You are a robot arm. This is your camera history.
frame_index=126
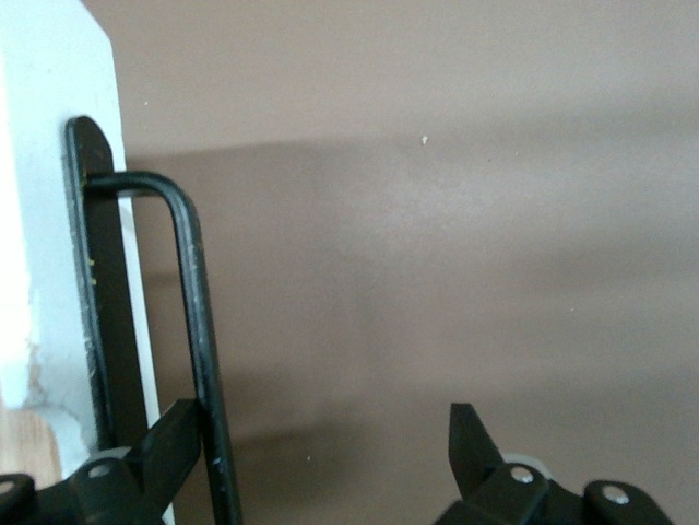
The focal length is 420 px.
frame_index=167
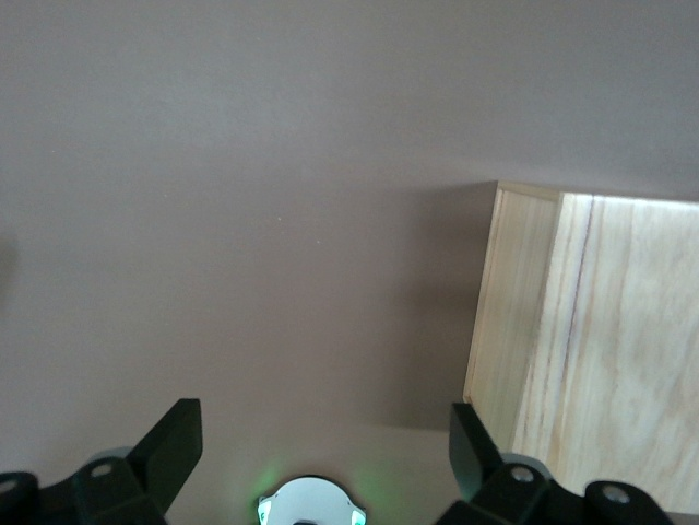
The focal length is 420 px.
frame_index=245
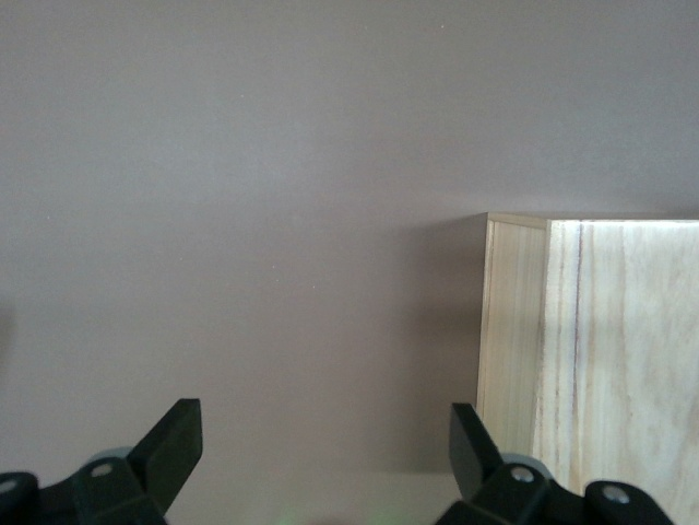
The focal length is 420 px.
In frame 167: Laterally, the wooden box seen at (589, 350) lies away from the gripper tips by 25.2 cm to the right.
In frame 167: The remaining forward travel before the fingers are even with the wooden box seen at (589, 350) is 26.4 cm.
